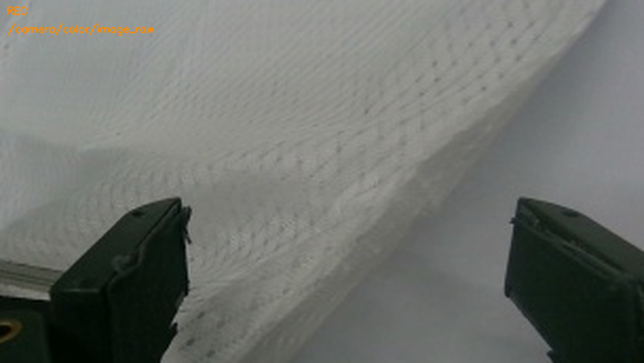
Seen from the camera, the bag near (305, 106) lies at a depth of 7.8 inches.
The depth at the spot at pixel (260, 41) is 8.8 inches.
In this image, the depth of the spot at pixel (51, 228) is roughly 8.6 inches.
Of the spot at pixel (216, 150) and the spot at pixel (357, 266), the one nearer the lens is the spot at pixel (357, 266).
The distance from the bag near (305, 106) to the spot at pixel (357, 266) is 3.0 inches.
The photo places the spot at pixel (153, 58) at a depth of 9.8 inches.
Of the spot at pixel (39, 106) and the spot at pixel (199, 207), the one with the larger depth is the spot at pixel (39, 106).
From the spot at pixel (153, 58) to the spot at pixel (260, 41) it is 2.7 inches.
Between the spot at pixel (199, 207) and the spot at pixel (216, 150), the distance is 1.1 inches.
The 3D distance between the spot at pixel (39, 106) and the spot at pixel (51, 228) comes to 3.8 inches.
